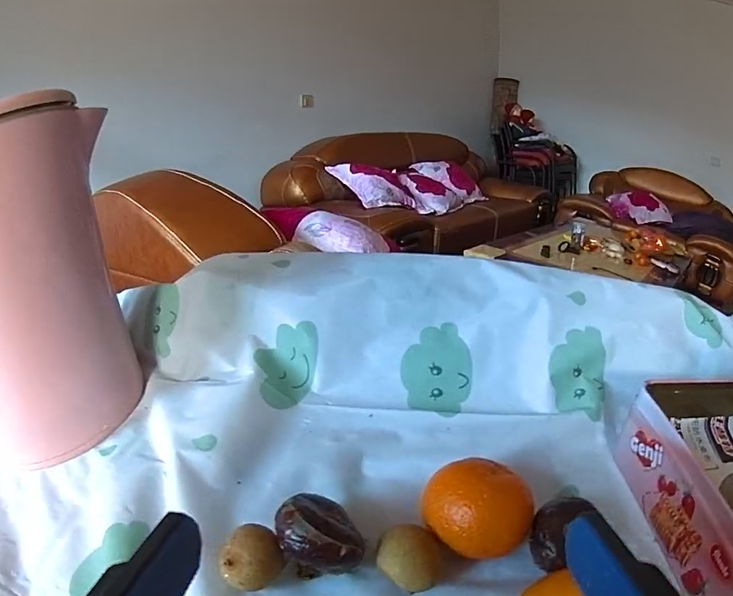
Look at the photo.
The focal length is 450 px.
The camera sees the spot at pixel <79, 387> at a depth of 223 millimeters.
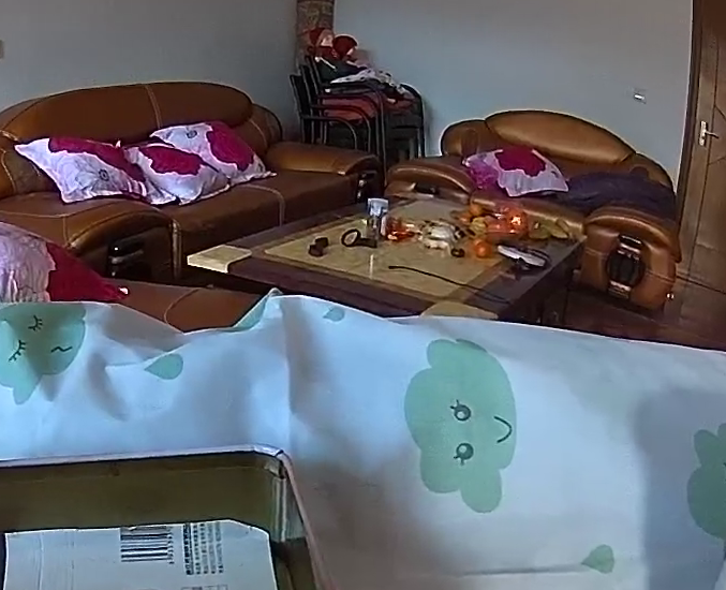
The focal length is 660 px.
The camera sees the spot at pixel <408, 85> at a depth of 4342 millimeters.
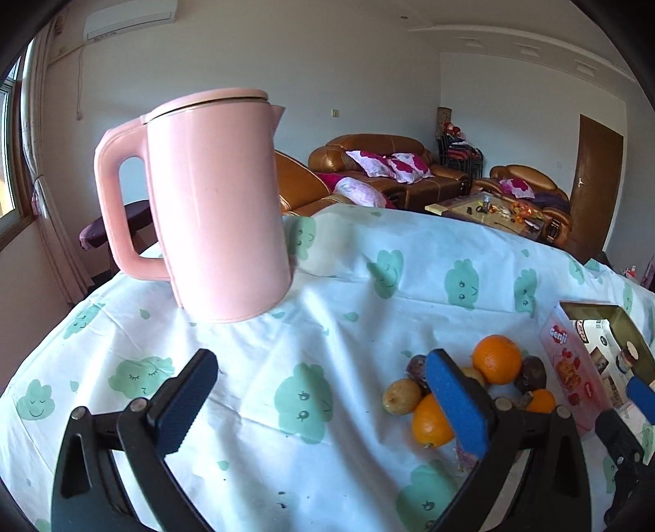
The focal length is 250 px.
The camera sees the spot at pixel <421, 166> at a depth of 2655 millimeters.
